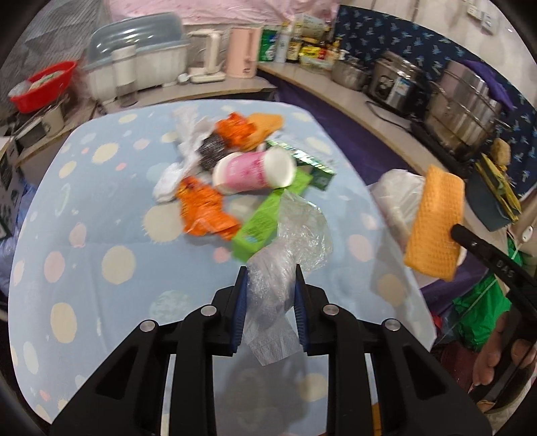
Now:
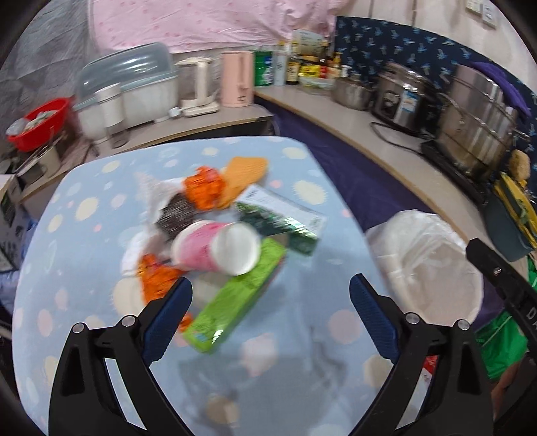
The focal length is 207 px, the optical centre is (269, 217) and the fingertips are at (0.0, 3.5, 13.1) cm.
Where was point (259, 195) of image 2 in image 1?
[284, 138]
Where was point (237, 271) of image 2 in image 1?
[282, 183]
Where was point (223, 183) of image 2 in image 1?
[252, 127]
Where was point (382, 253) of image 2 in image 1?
[382, 194]
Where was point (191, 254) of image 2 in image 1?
[238, 171]
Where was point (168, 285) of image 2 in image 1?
[215, 197]
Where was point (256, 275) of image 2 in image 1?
[292, 192]
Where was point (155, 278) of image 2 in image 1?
[202, 192]
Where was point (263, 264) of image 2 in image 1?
[296, 185]
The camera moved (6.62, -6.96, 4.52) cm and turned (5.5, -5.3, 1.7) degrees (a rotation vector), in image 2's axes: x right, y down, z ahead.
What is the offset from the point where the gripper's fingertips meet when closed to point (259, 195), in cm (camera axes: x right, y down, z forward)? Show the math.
In image 1: (284, 138)
Lens distortion: small
With the camera's turn undone = (284, 138) rotated by (-5.5, 5.3, -1.7) degrees = (301, 159)
Disparity in x = 301 - 259 = 42 px
Pixels from centre = 301 - 269 = 32 px
Depth = (focal length * move right - pixels from centre * move ahead) / disparity = (207 * 6.62 - 32 * 4.52) / 42 = (1370.34 - 144.64) / 42 = 1225.7 / 42 = 29.2 cm
Right of the camera = (x - centre x) * depth / focal length = (259 - 269) * 29.2 / 207 = -1.4 cm
Down from the camera = (y - centre y) * depth / focal length = (195 - 217) * 29.2 / 207 = -3.1 cm
Offset = (right, down, depth) - fingertips = (-1.4, -3.1, 29.2) - (0.0, 3.5, 13.1) = (-1.4, -6.6, 16.1) cm
Would the fingertips close on that exact spot? no
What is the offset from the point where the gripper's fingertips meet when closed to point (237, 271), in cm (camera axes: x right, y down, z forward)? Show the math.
In image 1: (282, 183)
Lens distortion: small
With the camera's turn undone = (282, 183) rotated by (-5.5, 5.3, -1.7) degrees = (300, 202)
Disparity in y = 202 - 271 = -69 px
Pixels from centre = 202 - 217 = -15 px
Depth = (focal length * move down - pixels from centre * move ahead) / disparity = (207 * (-6.96) - (-15) * 4.52) / (-69) = (-1440.72 - (-67.8)) / (-69) = -1372.92 / (-69) = 19.9 cm
Right of the camera: about -3.1 cm
Down from the camera: about 5.4 cm
Offset = (right, down, depth) - fingertips = (-3.1, 5.4, 19.9) - (0.0, 3.5, 13.1) = (-3.1, 1.9, 6.8) cm
Would the fingertips close on that exact spot? no
